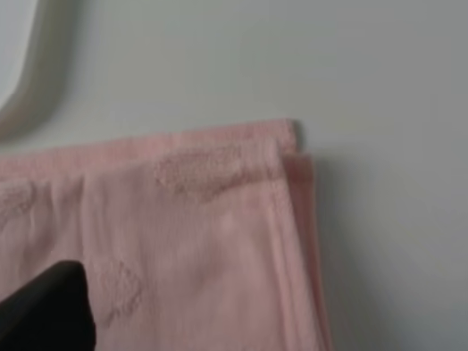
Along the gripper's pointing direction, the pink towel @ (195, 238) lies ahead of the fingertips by 9.0 centimeters.
